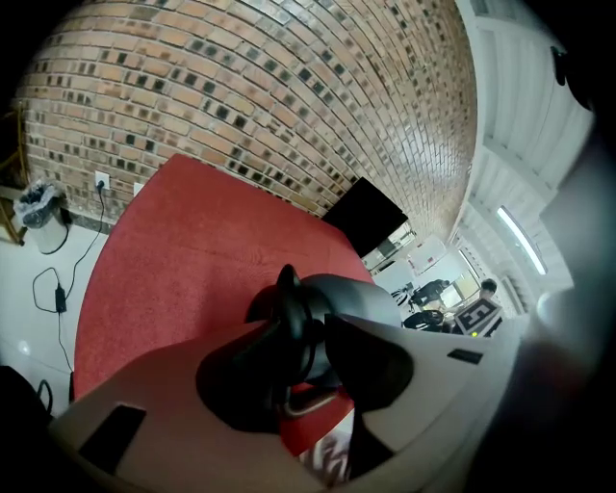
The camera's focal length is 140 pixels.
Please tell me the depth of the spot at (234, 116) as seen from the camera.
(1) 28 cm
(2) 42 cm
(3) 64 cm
(2)
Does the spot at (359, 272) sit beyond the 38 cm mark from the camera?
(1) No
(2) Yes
(2)
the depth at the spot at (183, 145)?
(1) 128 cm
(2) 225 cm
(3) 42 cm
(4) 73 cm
(3)
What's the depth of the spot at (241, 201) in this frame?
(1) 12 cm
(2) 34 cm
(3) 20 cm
(2)
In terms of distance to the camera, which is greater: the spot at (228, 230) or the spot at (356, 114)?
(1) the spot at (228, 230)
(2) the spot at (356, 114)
(2)
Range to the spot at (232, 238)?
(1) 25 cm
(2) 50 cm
(1)
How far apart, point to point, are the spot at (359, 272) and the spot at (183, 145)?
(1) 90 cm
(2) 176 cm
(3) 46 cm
(1)
